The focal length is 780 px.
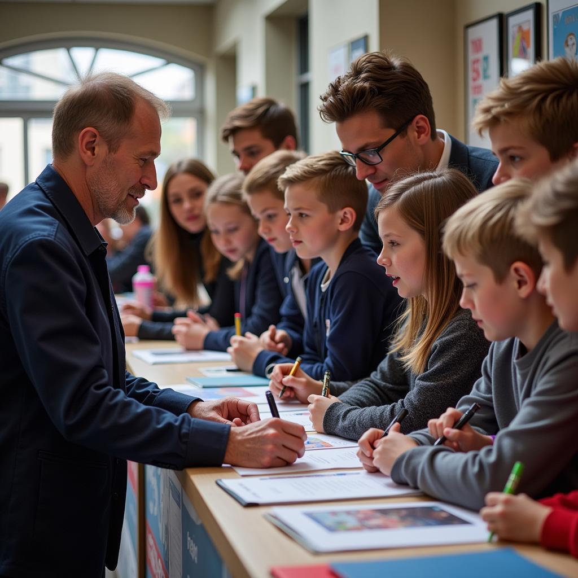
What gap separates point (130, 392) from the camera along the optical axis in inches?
71.1

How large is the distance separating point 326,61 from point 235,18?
2753 mm

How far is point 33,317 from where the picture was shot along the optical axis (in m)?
1.38

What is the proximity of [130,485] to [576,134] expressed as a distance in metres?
1.91

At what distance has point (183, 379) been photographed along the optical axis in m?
2.40

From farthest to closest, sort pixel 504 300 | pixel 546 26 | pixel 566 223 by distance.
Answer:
pixel 546 26 → pixel 504 300 → pixel 566 223

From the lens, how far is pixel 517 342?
125cm

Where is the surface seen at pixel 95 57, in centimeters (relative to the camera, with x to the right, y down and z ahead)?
(-208, -249, 834)

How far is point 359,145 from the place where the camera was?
2119 millimetres

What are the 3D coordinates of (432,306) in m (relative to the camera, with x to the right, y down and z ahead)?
(0.30, 0.04, 1.62)

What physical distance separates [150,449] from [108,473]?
0.22m

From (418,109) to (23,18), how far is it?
22.7ft

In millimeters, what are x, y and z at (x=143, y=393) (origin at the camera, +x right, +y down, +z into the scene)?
(-337, 241, 1793)

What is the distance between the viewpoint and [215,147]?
8.23 m

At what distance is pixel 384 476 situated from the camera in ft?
4.47

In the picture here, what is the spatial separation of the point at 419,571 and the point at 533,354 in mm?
412

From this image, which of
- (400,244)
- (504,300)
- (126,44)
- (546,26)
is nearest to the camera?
(504,300)

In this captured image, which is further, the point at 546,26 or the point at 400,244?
the point at 546,26

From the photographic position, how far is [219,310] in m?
3.50

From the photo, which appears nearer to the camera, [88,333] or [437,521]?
[437,521]

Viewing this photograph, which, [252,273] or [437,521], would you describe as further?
[252,273]

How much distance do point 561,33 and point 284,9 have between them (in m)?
3.59

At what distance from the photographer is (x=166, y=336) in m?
3.46
